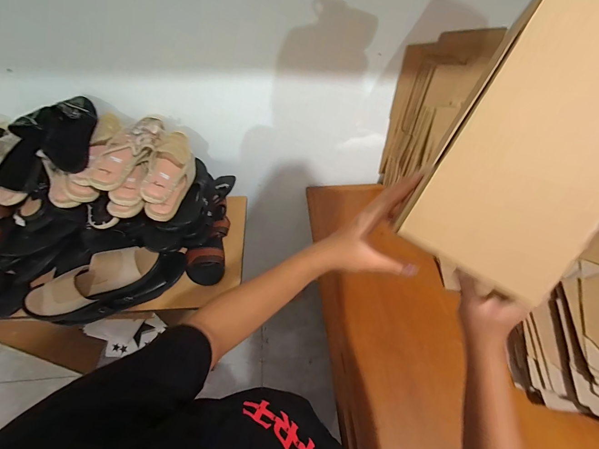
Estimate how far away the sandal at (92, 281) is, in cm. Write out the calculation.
Edges: (28, 312), (151, 252)
Real span ≈ 32.4 cm
Span in pixels = sqrt((151 - 28)^2 + (312 - 252)^2) = 137 px
Focal length ≈ 280 px
Depth = focal length * real span / span in pixels = 280 * 32.4 / 137 = 66.2 cm
